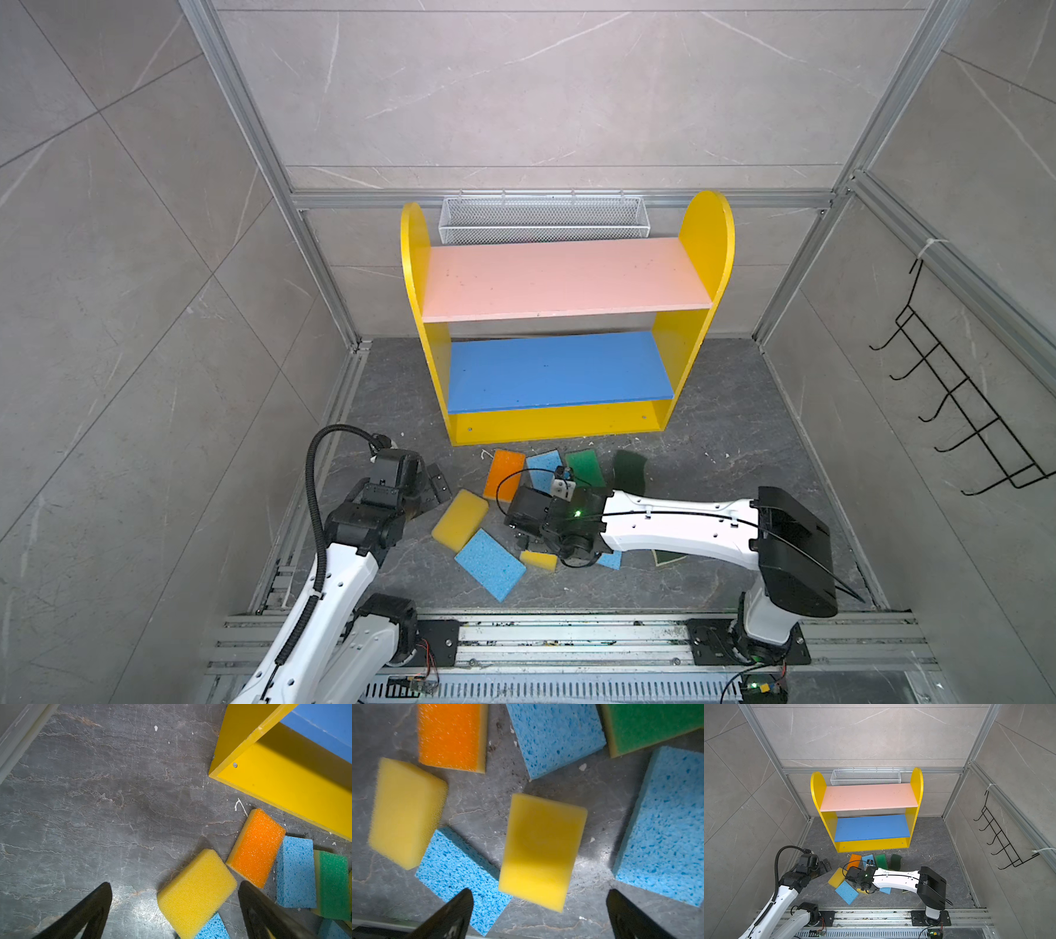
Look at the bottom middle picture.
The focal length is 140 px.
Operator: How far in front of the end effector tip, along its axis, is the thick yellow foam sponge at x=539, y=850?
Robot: 4.1 cm
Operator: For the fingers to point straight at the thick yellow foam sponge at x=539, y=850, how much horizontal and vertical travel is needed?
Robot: 0.1 cm to the right / 0.2 cm up
